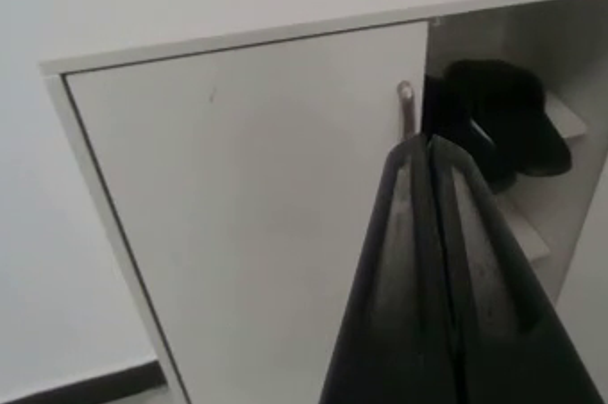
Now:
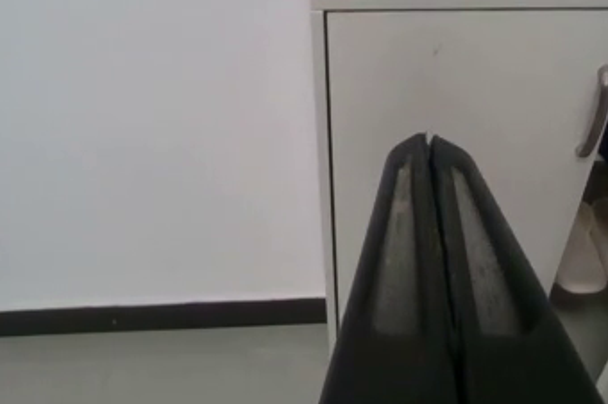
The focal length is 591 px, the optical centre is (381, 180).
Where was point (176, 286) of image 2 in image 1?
[13, 378]
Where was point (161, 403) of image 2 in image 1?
out of view
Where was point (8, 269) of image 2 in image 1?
out of view
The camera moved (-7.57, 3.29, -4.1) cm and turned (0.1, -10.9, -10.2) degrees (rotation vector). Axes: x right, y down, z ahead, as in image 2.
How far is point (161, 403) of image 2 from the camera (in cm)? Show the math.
In image 1: out of view, so can't triangulate
Depth by eye ~ 108.4 cm
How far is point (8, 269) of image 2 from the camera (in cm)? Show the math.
In image 1: out of view, so can't triangulate
Depth by eye ~ 105.2 cm
